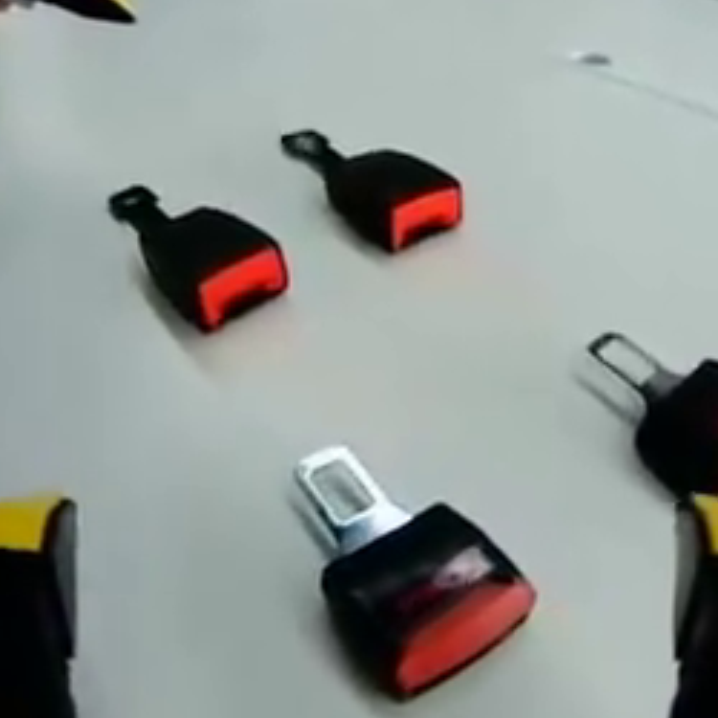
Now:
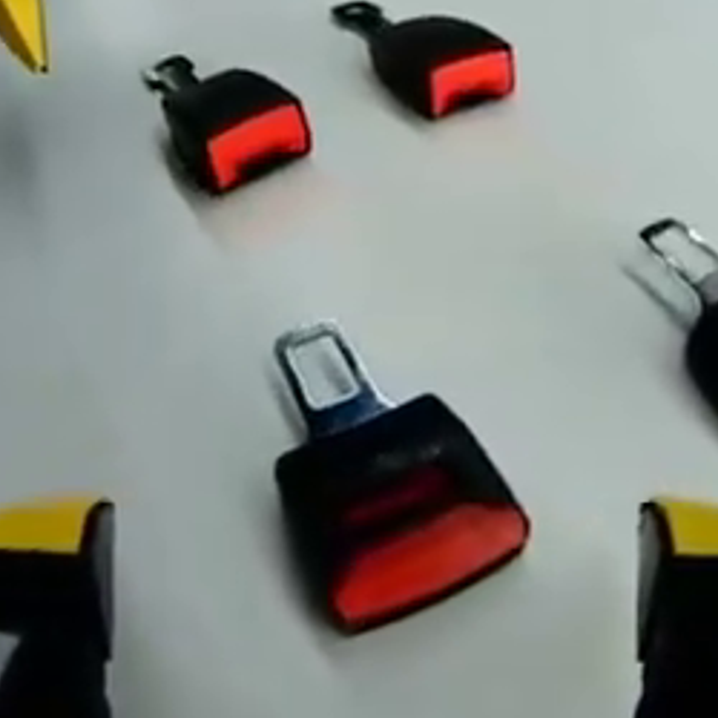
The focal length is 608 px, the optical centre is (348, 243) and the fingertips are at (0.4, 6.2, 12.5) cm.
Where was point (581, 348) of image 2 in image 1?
[549, 450]
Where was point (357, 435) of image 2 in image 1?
[383, 543]
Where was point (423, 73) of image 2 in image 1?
[383, 210]
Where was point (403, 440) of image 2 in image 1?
[424, 542]
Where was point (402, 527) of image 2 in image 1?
[437, 609]
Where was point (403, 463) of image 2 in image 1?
[429, 559]
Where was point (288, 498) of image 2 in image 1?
[332, 601]
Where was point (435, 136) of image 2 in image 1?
[395, 268]
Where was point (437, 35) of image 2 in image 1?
[391, 171]
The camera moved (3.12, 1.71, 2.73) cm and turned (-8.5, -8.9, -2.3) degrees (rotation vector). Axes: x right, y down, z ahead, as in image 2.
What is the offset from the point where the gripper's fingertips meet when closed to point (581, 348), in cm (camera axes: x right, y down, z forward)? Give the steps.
Same point in image 1: (549, 450)
Lens distortion: large, but it has little effect on this depth
Without the rotation = (549, 450) rotated by (8.5, 8.9, 2.3) degrees = (642, 373)
Disparity in x = 642 − 581 = 61 px
Pixels from centre = 642 − 348 = 294 px
Depth = (focal length × move right − pixels from centre × move ahead) ÷ disparity = (608 × 3.12 − 294 × 2.73) ÷ 61 = (1896.96 − 802.62) ÷ 61 = 1094.34 ÷ 61 = 17.9 cm
Right of the camera ≈ 7.4 cm
Down from the camera ≈ 3.3 cm
Offset = (right, down, depth) − fingertips = (7.4, 3.3, 17.9) − (0.4, 6.2, 12.5) = (7.0, -2.9, 5.4) cm
Is that point where the fingertips would close? no
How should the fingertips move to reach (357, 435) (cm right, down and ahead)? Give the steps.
Same point in image 1: (383, 543)
Lens distortion: large, but it has little effect on this depth
Without the rotation = (383, 543) rotated by (8.5, 8.9, 2.3) degrees = (465, 445)
Disparity in x = 465 − 357 = 108 px
Pixels from centre = 465 − 348 = 117 px
Depth = (focal length × move right − pixels from centre × move ahead) ÷ disparity = (608 × 3.12 − 117 × 2.73) ÷ 108 = (1896.96 − 319.41) ÷ 108 = 1577.55 ÷ 108 = 14.6 cm
Right of the camera ≈ 0.2 cm
Down from the camera ≈ 4.8 cm
Offset = (right, down, depth) − fingertips = (0.2, 4.8, 14.6) − (0.4, 6.2, 12.5) = (-0.2, -1.4, 2.1) cm
Is that point where the fingertips would close? no
